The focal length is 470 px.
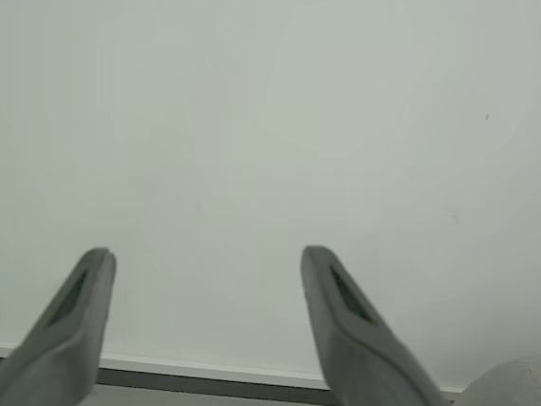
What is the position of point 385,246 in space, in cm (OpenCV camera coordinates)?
(19.6, 7.6, 83.6)

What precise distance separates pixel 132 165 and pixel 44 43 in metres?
0.205

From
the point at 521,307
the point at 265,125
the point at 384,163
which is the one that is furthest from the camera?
the point at 521,307

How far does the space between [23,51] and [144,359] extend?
1.804 ft

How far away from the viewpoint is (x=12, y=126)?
2.015 feet

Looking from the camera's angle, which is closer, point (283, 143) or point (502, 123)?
point (283, 143)

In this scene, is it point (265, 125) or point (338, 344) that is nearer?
point (338, 344)

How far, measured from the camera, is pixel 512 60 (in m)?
0.754

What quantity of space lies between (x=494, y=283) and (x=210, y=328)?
53.7cm

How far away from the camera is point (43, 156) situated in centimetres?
64.0

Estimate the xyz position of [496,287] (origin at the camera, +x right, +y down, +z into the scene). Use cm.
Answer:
(42.1, 16.0, 93.1)

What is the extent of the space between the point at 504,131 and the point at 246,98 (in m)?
0.421

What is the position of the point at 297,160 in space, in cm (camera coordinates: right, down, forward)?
(4.0, -6.6, 73.7)

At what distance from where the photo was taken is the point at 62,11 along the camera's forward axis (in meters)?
0.578

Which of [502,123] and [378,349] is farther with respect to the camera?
[502,123]

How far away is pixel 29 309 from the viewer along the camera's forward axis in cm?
72.5

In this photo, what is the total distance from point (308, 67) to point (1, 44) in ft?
1.385

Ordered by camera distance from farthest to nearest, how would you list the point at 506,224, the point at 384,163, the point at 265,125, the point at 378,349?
the point at 506,224 > the point at 384,163 > the point at 265,125 > the point at 378,349

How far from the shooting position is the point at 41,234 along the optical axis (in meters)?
0.682

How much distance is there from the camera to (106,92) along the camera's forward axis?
630mm

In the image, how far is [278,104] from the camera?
696 mm

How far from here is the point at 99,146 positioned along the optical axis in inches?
25.79

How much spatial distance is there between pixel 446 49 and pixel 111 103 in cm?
49.0
